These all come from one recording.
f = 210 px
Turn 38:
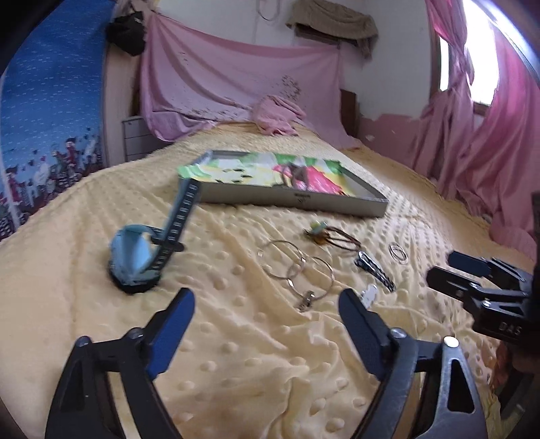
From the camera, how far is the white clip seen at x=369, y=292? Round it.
The depth of the white clip seen at x=369, y=292 is 18 cm.
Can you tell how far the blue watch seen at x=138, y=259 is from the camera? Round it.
The photo places the blue watch seen at x=138, y=259 at a depth of 16 cm.
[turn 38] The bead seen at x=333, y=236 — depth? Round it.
From the lens, the bead seen at x=333, y=236 is about 25 cm away.
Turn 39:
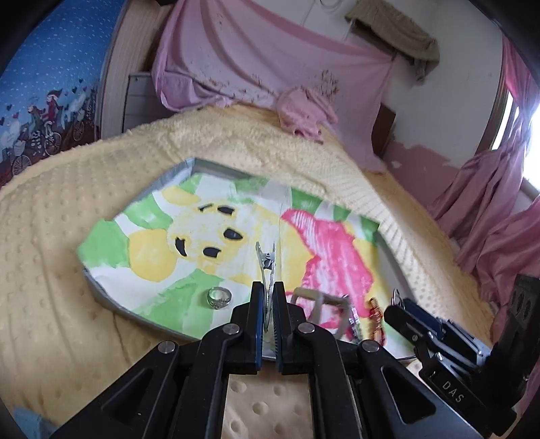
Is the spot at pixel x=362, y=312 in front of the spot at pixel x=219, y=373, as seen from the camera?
Nope.
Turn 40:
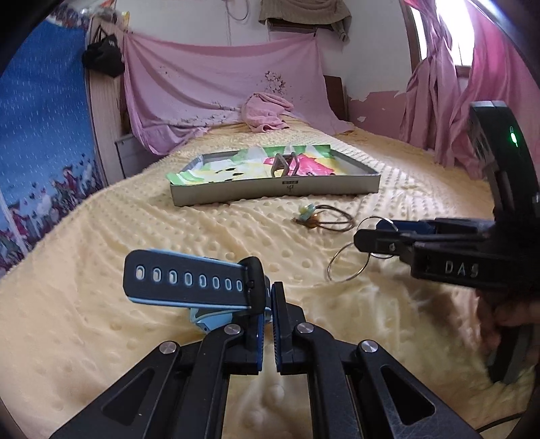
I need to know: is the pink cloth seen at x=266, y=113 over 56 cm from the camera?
Yep.
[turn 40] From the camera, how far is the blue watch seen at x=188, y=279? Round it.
The photo places the blue watch seen at x=188, y=279 at a depth of 7 cm.
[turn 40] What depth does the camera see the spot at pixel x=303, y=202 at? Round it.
The spot at pixel x=303, y=202 sits 28 cm from the camera.
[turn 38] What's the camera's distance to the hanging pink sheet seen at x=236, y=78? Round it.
The hanging pink sheet seen at x=236, y=78 sits 129 cm from the camera.
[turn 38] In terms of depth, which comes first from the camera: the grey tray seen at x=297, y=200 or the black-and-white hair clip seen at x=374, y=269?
When the grey tray seen at x=297, y=200 and the black-and-white hair clip seen at x=374, y=269 are compared by distance to the camera, the closer is the black-and-white hair clip.
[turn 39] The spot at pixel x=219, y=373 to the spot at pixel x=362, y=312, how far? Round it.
The actual distance between the spot at pixel x=219, y=373 and the spot at pixel x=362, y=312 is close to 21 cm.
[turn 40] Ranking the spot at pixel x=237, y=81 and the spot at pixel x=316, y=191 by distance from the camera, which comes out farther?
Comparing the spot at pixel x=316, y=191 and the spot at pixel x=237, y=81, the more distant object is the spot at pixel x=237, y=81.
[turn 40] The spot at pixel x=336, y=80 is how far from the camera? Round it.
Measured from the camera, the spot at pixel x=336, y=80 is 145 cm away.
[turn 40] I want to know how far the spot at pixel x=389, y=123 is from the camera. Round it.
The spot at pixel x=389, y=123 appears at a camera distance of 114 cm.
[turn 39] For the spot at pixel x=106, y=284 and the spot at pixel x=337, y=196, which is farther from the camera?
Of the spot at pixel x=106, y=284 and the spot at pixel x=337, y=196, the one sitting further away is the spot at pixel x=337, y=196.
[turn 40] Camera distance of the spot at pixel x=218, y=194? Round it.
From where the picture was taken, the spot at pixel x=218, y=194 is about 30 cm away.
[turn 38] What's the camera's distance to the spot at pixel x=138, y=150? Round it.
The spot at pixel x=138, y=150 appears at a camera distance of 117 cm.
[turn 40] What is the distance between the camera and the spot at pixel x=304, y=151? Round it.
The range from the camera to the spot at pixel x=304, y=151 is 51 cm.
